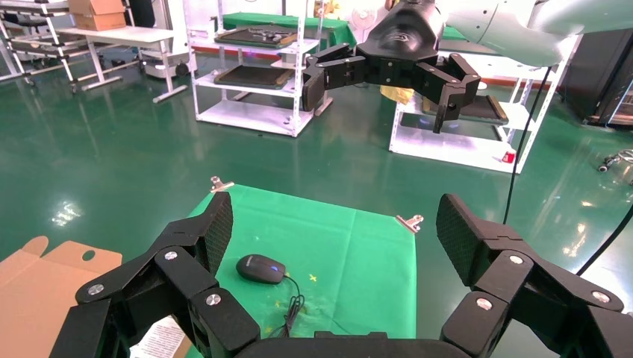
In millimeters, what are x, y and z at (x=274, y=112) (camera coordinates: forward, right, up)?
(3313, -438, 713)

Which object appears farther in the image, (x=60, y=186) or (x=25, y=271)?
(x=60, y=186)

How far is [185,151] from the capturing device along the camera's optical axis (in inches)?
103.30

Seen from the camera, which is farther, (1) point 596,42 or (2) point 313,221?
(1) point 596,42

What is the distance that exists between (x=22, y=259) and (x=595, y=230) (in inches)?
109.27

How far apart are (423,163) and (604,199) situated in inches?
51.18

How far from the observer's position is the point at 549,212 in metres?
2.192

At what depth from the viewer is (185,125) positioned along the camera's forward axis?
9.918ft

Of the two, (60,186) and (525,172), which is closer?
(60,186)

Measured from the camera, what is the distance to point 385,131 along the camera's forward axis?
314.5cm

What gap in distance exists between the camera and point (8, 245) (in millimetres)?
1680

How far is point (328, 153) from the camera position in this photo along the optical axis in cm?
272.2

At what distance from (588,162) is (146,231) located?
3542 mm

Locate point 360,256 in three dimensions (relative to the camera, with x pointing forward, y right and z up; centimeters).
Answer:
(80.2, 10.6, -18.1)

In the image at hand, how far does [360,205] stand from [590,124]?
3.234 meters

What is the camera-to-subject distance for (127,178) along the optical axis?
2.265 m

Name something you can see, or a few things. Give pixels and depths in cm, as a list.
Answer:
- box [45,280]: 66.2 cm

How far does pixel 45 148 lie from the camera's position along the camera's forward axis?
2539 millimetres
